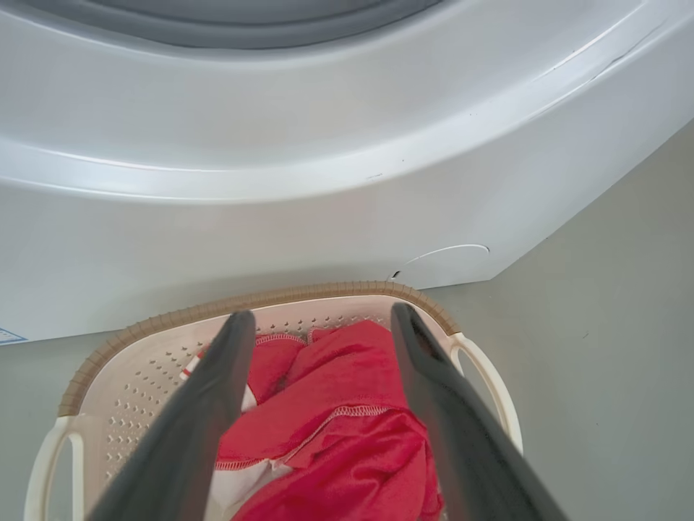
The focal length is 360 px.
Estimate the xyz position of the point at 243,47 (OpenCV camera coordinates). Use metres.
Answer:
(-0.040, -0.082, 0.132)

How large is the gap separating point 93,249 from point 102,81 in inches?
4.12

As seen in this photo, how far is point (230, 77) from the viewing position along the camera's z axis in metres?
0.143

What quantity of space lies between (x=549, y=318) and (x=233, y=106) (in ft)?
1.416

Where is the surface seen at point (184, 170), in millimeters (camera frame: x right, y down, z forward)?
(-84, -46, 178)

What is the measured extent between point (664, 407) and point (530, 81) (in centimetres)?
44.6

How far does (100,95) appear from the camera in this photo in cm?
13.4

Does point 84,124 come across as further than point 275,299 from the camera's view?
No

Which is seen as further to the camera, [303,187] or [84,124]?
[303,187]

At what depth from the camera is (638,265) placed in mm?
504

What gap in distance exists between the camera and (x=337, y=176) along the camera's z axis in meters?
0.200

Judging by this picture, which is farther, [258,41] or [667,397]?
[667,397]

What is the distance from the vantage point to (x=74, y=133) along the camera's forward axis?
14.4 centimetres

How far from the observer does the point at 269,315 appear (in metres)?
0.256

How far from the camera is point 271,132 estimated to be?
17.4cm

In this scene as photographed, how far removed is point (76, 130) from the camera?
14.3cm

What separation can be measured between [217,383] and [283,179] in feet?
0.460

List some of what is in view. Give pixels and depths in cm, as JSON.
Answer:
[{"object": "basket", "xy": [305, 291], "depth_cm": 25.5}]
